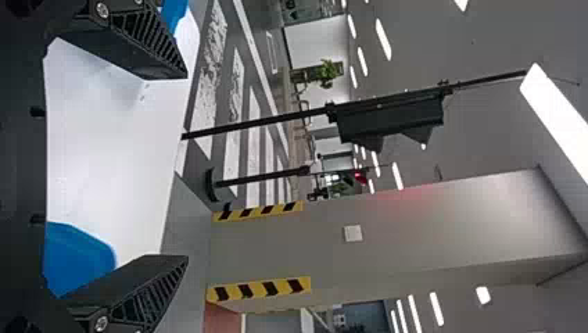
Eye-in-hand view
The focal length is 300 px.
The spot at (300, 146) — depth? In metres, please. 8.745 m
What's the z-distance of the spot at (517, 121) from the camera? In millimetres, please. 2566 mm
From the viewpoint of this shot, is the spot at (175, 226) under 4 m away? yep
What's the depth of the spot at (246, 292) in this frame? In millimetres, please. 2230 mm
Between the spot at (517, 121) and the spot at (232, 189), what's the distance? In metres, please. 2.758 m
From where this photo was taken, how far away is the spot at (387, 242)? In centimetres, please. 221.3 cm
